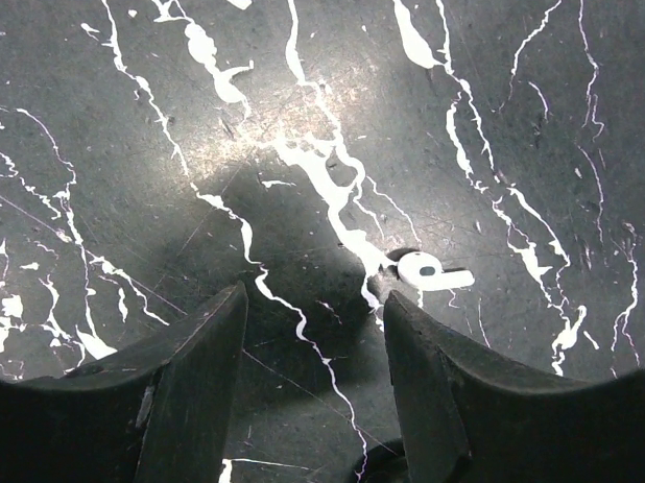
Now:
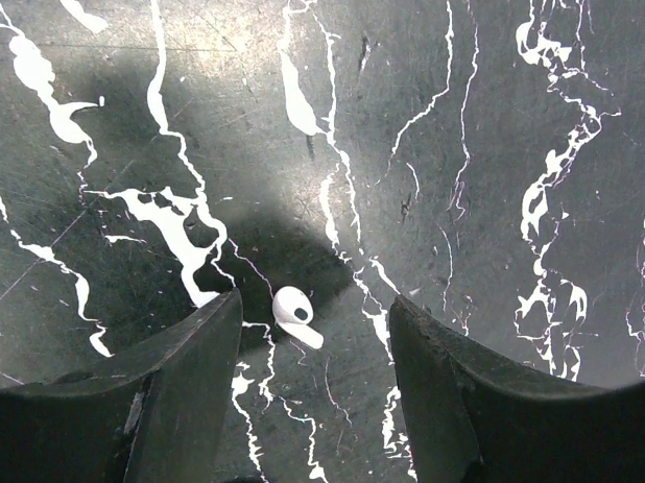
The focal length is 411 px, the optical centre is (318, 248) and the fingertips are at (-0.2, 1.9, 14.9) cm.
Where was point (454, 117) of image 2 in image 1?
[572, 28]
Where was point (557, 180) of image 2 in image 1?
out of view
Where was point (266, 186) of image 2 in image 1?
[395, 121]
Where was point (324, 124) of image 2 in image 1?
[440, 56]
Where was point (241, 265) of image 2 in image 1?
[381, 201]
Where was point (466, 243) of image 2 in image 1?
[612, 162]
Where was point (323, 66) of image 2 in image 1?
[431, 2]
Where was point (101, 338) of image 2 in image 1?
[264, 280]
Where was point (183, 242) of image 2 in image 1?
[326, 183]
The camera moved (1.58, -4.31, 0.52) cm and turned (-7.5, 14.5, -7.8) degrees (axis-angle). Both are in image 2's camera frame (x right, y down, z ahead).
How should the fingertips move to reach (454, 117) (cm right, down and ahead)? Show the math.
Same point in image 1: (572, 28)
Lens distortion: small
Corrected for the turn = (572, 28) rotated by (7.5, -14.5, 7.8) degrees = (486, 16)
Disparity in y = 16 − 117 = -101 px
Pixels from centre = 16 − 248 = -232 px
Depth = (focal length × move down − pixels from centre × move ahead) ÷ disparity = (411 × (-4.31) − (-232) × 0.52) ÷ (-101) = (-1771.41 − (-120.64)) ÷ (-101) = -1650.77 ÷ (-101) = 16.3 cm
Right of the camera = (x − centre x) × depth ÷ focal length = (454 − 318) × 16.3 ÷ 411 = 5.4 cm
Down from the camera = (y − centre y) × depth ÷ focal length = (117 − 248) × 16.3 ÷ 411 = -5.2 cm
From the fingertips = (right, down, depth) − fingertips = (5.4, -5.2, 16.3) − (-0.2, 1.9, 14.9) = (5.6, -7.1, 1.4) cm
Between the fingers? no
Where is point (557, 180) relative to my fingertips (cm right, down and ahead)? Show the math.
Same point in image 1: out of view, so can't triangulate
Depth ≈ 19.2 cm
Right of the camera ≈ 11.4 cm
Down from the camera ≈ -3.2 cm
From the fingertips = (right, down, depth) − fingertips = (11.4, -3.2, 19.2) − (-0.2, 1.9, 14.9) = (11.6, -5.1, 4.3) cm
Between the fingers? no
